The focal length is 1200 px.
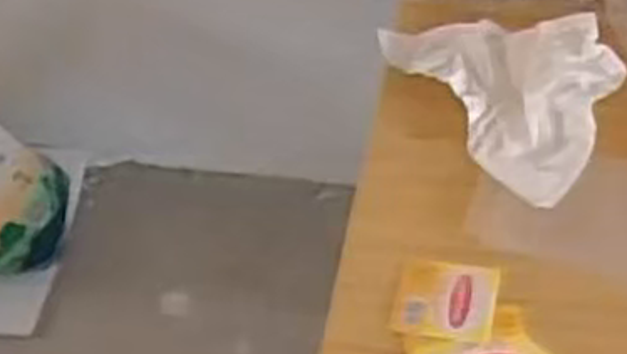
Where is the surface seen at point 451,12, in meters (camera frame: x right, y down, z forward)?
(0.083, -0.098, 0.712)

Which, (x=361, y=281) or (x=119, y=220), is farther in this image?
(x=119, y=220)

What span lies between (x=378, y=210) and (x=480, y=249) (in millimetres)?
57

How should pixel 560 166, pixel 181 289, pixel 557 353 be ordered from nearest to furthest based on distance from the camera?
pixel 557 353, pixel 560 166, pixel 181 289

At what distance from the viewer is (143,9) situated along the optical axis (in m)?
1.432

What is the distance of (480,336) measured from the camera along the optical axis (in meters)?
0.546

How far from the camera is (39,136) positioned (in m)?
1.475

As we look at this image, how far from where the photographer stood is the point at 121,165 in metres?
1.496

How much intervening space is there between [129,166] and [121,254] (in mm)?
134

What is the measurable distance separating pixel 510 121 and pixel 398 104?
0.203ft

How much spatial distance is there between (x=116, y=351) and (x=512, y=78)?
0.811 metres

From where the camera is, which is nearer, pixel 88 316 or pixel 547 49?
pixel 547 49

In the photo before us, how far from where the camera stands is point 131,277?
1390 millimetres

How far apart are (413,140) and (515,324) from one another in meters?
0.120

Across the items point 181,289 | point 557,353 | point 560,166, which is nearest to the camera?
point 557,353

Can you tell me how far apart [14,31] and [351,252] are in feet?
3.084

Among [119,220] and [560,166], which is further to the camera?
[119,220]

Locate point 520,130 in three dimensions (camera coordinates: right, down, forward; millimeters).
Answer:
(105, -24, 608)

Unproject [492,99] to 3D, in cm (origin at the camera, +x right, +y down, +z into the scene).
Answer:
(9.2, -4.0, 61.7)

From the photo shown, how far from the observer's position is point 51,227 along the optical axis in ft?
4.676

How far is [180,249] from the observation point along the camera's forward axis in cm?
137.8

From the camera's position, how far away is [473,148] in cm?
61.3

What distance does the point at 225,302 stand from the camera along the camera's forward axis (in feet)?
4.191
